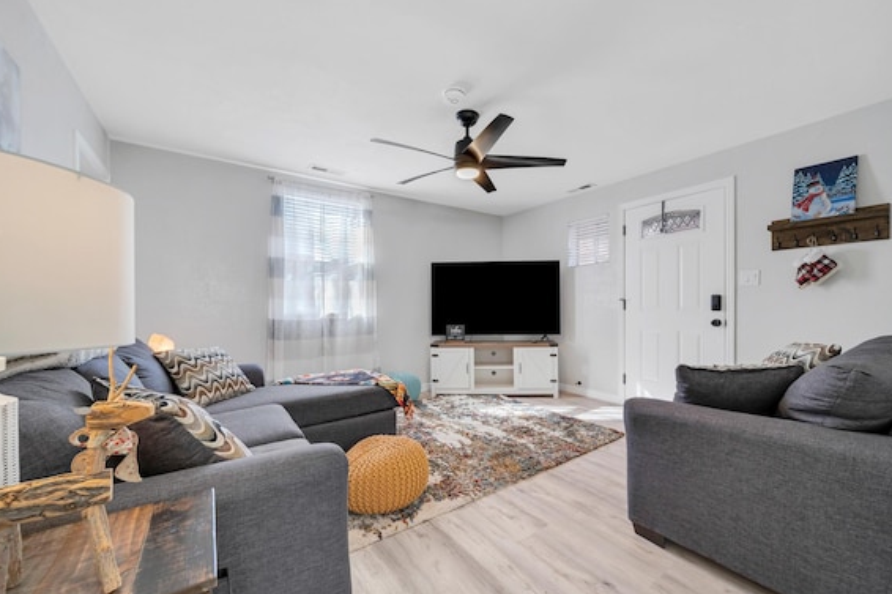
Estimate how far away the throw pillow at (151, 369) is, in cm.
215.8
